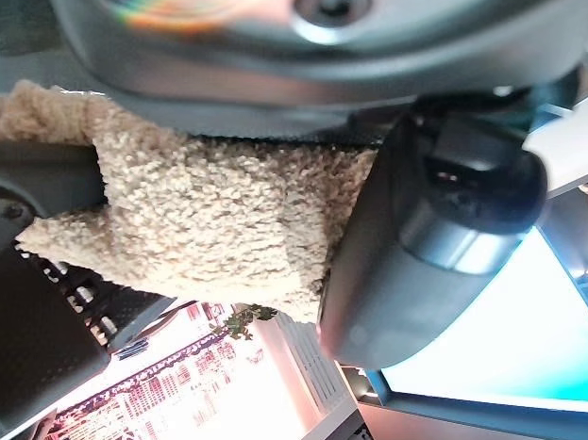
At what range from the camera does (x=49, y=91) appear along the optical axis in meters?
0.114

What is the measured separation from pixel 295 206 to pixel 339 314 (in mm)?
35

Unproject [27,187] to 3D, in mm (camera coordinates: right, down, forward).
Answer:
(-81, -10, 92)

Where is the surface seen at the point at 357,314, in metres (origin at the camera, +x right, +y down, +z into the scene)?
(0.017, 0.026, 0.078)

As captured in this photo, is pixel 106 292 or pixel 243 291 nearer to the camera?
pixel 243 291

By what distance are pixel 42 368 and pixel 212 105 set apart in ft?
0.475

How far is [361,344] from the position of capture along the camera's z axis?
8.4 centimetres

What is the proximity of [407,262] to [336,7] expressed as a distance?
47 mm

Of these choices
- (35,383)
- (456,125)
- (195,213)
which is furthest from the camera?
(35,383)

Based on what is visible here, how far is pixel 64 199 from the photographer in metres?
0.096

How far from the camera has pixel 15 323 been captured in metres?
0.130

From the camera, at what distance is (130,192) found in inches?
3.52

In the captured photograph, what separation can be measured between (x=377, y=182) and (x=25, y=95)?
0.441ft

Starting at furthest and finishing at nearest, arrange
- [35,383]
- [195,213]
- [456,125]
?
[35,383] > [195,213] > [456,125]

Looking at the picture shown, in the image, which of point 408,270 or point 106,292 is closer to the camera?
point 408,270

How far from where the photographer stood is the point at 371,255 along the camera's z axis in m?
0.066

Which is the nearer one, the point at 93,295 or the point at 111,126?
the point at 111,126

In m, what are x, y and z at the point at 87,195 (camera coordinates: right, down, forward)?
(-0.067, -0.008, 0.099)

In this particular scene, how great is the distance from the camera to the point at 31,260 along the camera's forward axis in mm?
142

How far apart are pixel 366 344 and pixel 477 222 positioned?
50 mm

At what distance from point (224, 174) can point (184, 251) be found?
30 mm

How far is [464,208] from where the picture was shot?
0.052 metres

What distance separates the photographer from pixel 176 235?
9.2 cm
